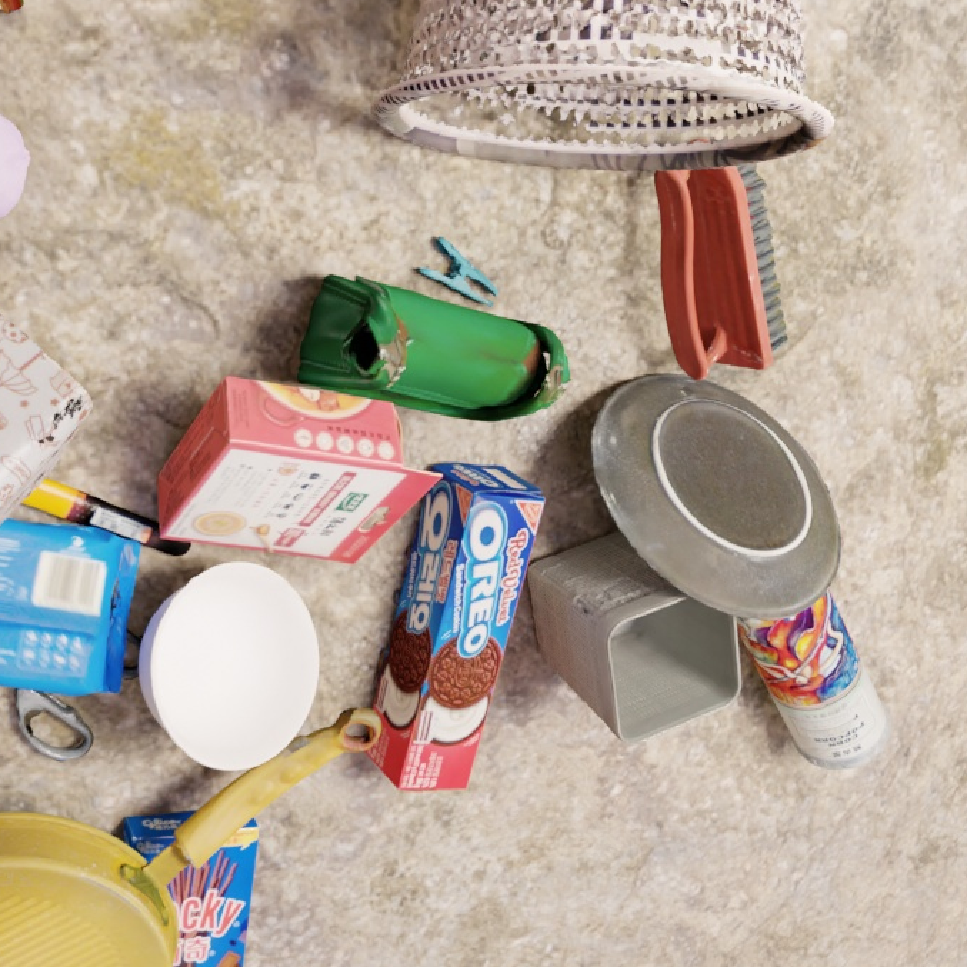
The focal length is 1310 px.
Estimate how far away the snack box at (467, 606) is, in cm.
83.6
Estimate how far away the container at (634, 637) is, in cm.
84.6
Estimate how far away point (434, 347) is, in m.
0.700
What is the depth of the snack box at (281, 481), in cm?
73.8
